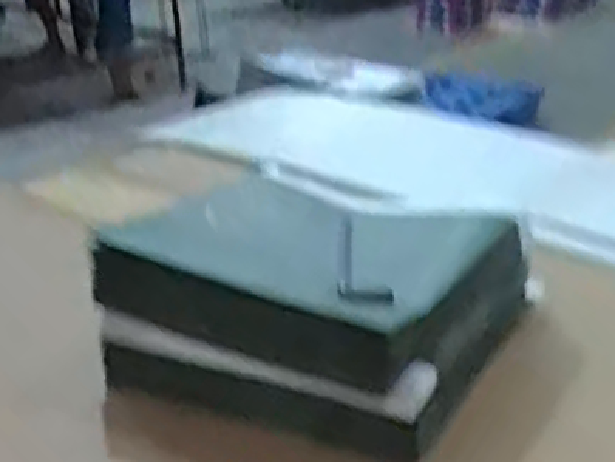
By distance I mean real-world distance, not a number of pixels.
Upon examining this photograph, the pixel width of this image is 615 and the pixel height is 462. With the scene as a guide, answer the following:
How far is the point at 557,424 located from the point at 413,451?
14.0 cm

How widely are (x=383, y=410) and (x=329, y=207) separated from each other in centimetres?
29.5

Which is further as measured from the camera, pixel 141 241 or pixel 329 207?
pixel 329 207

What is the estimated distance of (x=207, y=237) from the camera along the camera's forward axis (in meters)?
0.94

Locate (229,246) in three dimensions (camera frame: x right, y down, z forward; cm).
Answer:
(-7.7, 1.5, 93.4)

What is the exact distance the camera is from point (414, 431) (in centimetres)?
77.8

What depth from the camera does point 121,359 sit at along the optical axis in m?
0.90

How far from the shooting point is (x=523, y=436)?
0.81 meters

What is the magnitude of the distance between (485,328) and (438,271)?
2.83 inches

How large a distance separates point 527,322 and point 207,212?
0.36 meters

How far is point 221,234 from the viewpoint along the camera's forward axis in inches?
37.70

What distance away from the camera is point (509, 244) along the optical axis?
3.169 ft

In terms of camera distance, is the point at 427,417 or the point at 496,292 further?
the point at 496,292

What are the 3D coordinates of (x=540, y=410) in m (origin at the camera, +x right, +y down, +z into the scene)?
(0.209, 0.161, 0.851)

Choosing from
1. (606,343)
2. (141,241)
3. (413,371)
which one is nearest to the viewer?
(413,371)

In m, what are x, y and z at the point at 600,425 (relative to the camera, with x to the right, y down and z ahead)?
(0.255, 0.169, 0.822)

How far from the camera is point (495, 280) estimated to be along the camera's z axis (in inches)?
36.89

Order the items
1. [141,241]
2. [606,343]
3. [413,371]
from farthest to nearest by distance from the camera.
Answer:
1. [606,343]
2. [141,241]
3. [413,371]

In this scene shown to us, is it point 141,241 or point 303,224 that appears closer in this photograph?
point 141,241

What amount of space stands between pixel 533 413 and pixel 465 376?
0.229 feet

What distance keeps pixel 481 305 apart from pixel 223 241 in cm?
26.0

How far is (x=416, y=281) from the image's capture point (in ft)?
3.02

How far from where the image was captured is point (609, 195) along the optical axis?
4.800 feet
